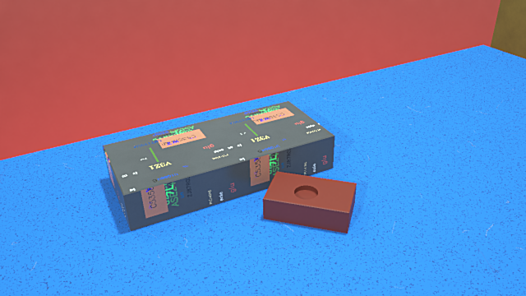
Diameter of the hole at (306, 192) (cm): 1.8 cm
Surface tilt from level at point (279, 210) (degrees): 90°
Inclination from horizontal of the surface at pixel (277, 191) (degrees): 0°
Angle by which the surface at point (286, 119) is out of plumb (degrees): 90°
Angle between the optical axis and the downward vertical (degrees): 60°
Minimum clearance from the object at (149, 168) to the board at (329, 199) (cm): 0.5 cm
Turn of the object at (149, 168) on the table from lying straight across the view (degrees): 27°
